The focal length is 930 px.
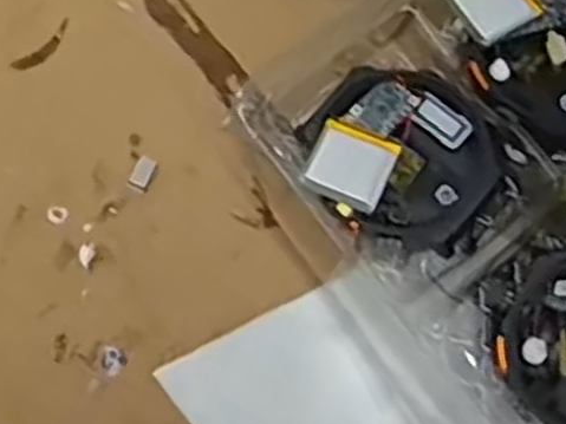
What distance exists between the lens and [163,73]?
299mm

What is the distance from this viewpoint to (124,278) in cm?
27.9

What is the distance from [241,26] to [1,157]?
8.8cm

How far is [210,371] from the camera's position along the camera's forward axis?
0.887 feet

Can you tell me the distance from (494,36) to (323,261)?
83mm

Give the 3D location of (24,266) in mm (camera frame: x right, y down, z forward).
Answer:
(-77, 16, 278)

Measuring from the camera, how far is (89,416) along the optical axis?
0.877 feet

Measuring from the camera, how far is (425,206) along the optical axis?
0.258 metres

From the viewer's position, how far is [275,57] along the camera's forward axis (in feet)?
0.992

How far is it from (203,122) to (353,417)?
0.101 m

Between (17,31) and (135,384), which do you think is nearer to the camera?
(135,384)

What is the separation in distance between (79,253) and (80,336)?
0.080 ft

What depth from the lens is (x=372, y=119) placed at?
25.8cm

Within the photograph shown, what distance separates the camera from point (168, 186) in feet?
0.942

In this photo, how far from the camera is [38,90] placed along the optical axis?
0.968 feet

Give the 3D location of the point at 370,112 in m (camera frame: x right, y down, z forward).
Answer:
(0.024, -0.028, 0.259)

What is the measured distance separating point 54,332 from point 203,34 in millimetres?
106

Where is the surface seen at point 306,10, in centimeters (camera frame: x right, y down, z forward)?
(0.8, -6.8, 30.9)

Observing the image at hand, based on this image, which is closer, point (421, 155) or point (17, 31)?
point (421, 155)
